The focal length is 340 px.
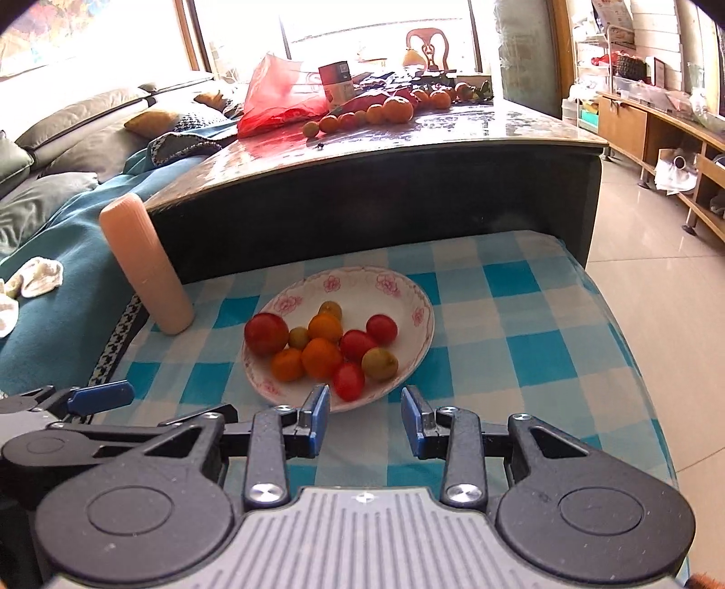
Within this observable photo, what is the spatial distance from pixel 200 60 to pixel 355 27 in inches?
59.83

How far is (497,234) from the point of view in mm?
399

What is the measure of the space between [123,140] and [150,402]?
3.929 ft

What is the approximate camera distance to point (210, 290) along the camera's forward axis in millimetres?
456

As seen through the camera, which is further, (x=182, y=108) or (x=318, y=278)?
(x=182, y=108)

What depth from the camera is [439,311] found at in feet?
1.108

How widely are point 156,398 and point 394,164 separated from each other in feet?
1.223

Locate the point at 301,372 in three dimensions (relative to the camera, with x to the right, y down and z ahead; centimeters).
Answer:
(-5.6, 5.0, 29.0)

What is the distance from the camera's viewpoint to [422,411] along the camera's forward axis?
10.6 centimetres

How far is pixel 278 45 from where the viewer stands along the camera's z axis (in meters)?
2.070

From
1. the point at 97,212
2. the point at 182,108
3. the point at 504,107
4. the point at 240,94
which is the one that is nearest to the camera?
the point at 97,212

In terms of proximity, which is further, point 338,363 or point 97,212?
point 97,212

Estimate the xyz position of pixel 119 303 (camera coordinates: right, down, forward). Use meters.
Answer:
(-0.336, -0.016, 0.376)

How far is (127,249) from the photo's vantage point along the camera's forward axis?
305mm

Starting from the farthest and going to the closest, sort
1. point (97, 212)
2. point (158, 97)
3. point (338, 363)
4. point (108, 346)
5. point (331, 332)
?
point (158, 97) → point (97, 212) → point (108, 346) → point (331, 332) → point (338, 363)

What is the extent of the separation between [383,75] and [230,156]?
41.5 centimetres

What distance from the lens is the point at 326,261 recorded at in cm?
43.8

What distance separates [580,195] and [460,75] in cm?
49.2

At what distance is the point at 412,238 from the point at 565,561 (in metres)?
0.409

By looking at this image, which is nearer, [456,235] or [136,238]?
[136,238]

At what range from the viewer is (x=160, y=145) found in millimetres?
622

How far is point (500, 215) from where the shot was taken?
38.7 cm

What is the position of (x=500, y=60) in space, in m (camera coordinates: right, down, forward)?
(1.053, -1.977, 1.925)
